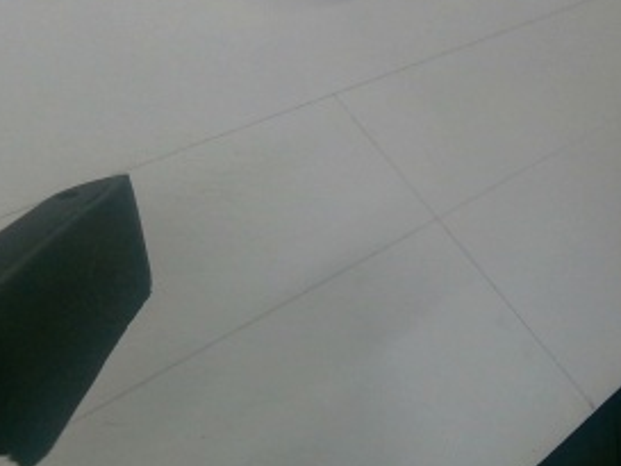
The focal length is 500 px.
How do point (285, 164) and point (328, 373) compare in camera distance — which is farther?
point (285, 164)

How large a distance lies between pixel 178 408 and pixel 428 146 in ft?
0.574

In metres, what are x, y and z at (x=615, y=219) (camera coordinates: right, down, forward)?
(0.163, -0.007, 0.248)

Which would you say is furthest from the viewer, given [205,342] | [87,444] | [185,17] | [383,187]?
[185,17]

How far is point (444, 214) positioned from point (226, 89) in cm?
13.2

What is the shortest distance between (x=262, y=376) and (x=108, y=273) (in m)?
0.125

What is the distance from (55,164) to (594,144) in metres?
0.285

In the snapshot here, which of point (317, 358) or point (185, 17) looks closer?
point (317, 358)

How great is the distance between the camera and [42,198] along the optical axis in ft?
0.732

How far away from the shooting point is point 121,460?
17.5 centimetres

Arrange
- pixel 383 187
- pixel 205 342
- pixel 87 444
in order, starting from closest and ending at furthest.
pixel 87 444 → pixel 205 342 → pixel 383 187

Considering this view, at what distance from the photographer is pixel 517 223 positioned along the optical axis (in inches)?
9.48

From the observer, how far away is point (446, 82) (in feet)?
0.947

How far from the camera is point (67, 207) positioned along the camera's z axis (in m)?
0.076

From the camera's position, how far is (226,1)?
0.305 metres

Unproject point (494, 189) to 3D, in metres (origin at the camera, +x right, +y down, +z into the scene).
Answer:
(0.097, -0.023, 0.251)

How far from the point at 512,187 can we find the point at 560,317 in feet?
0.239

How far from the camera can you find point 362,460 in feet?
0.589

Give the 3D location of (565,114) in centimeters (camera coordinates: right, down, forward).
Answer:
(15.4, -7.2, 28.5)

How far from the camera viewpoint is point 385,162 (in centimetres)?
25.3

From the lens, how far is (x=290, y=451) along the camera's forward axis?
0.589 ft

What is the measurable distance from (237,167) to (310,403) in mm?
116
